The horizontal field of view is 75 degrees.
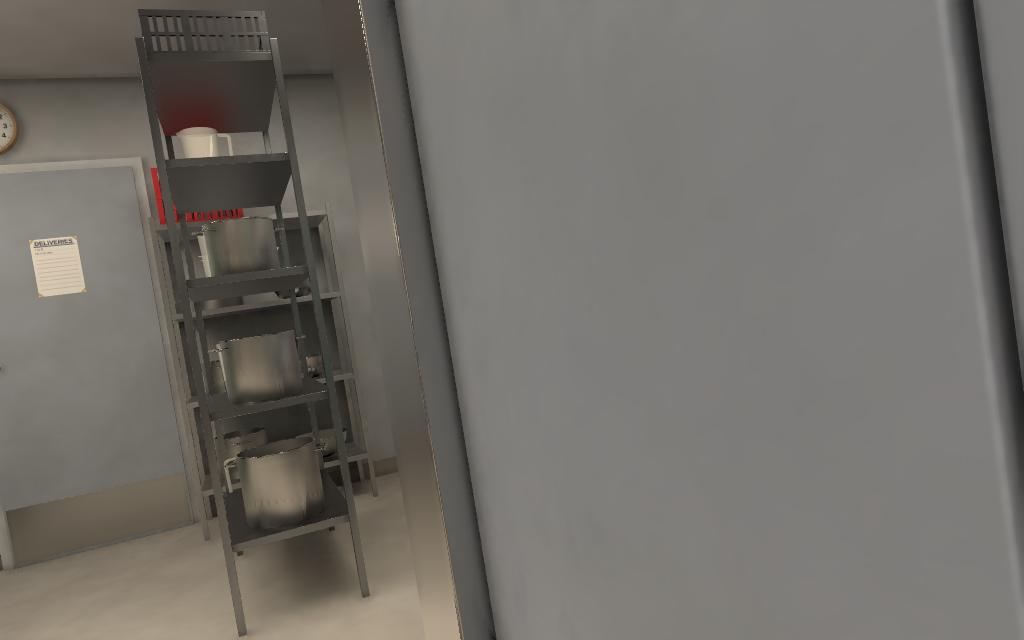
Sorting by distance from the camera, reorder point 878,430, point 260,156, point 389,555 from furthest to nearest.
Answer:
1. point 389,555
2. point 260,156
3. point 878,430

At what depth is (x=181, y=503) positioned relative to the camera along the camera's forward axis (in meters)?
3.708

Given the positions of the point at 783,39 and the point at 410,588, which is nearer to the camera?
the point at 783,39

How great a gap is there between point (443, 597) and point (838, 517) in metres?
0.467

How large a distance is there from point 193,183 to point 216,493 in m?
1.126

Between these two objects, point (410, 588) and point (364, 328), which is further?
point (364, 328)

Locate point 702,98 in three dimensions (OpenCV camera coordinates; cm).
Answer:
(6.8, -7.9, 23.8)

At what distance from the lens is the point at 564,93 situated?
32.6 centimetres

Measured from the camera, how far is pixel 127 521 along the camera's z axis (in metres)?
3.607

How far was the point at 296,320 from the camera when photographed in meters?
3.190

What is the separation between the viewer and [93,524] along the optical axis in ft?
11.638

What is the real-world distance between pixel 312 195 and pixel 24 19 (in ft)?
5.132

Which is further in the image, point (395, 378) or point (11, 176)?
point (11, 176)

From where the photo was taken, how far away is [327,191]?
4.104m

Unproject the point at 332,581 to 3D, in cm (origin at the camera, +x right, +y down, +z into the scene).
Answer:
(-69.2, 100.9, 259.3)

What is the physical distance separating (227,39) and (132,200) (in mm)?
1742

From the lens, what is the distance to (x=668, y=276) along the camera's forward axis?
0.273 meters

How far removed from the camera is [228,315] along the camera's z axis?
12.706 ft

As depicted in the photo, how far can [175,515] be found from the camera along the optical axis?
369.6 cm

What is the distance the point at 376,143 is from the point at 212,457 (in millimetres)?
1961

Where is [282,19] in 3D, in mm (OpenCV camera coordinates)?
(-1131, -1481, 3313)

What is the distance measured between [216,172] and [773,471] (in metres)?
2.487

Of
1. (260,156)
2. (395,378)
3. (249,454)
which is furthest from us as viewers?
(249,454)
